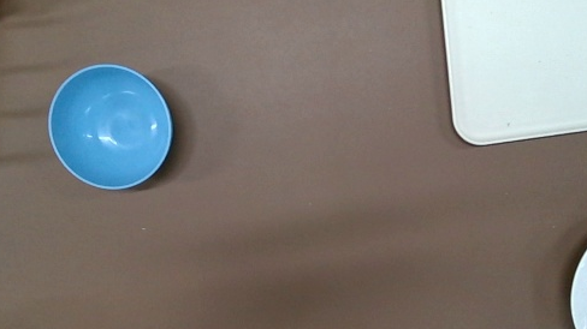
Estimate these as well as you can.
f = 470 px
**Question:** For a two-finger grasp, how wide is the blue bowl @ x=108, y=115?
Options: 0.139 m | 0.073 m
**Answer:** 0.139 m

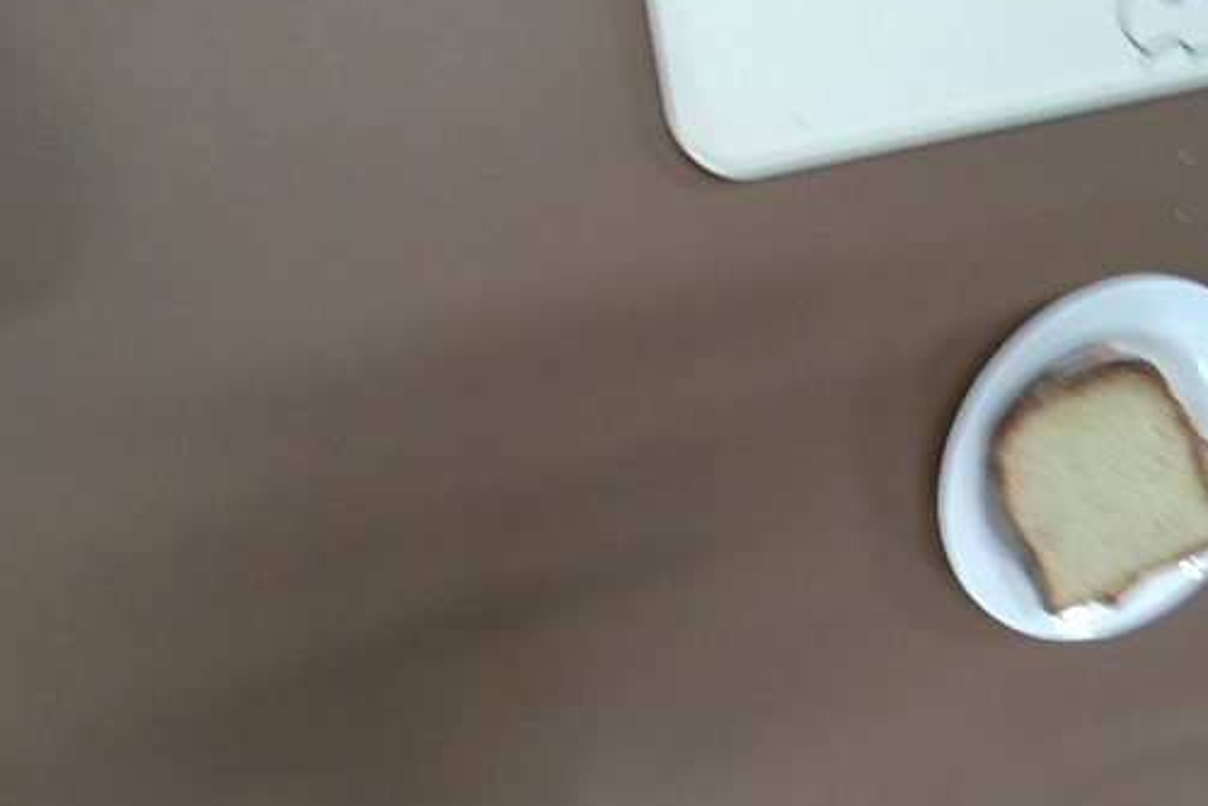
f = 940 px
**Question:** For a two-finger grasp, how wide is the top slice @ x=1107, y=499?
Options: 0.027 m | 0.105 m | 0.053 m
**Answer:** 0.105 m

